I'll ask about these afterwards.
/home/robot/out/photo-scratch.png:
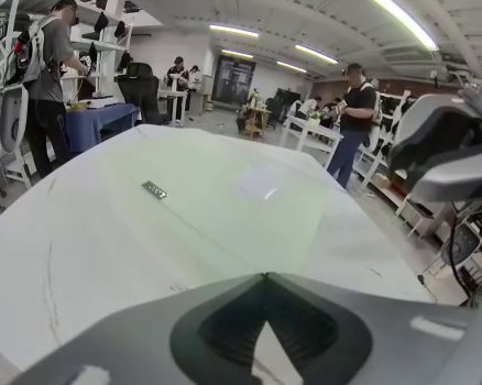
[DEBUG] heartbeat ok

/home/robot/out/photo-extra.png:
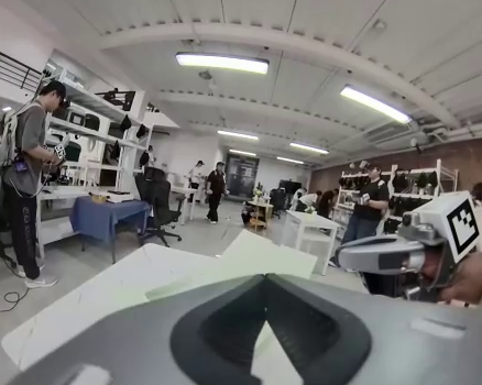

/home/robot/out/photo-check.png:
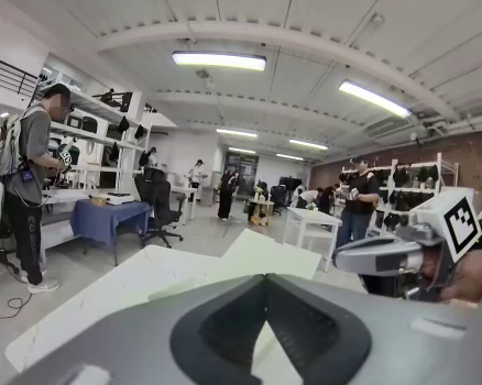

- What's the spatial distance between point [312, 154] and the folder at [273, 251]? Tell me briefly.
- As the crow flies, point [312, 154] to the folder at [273, 251] is 5.05 metres.
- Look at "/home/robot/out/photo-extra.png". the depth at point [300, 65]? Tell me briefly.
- Point [300, 65] appears at a camera distance of 1.91 metres.
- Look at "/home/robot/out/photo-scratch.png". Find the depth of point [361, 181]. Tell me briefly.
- From the lens, point [361, 181] is about 2.95 metres away.
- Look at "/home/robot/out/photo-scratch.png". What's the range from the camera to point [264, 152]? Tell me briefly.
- From where the picture was taken, point [264, 152] is about 0.56 metres away.
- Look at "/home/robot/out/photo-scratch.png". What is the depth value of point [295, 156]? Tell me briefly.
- Point [295, 156] is at a depth of 0.60 metres.
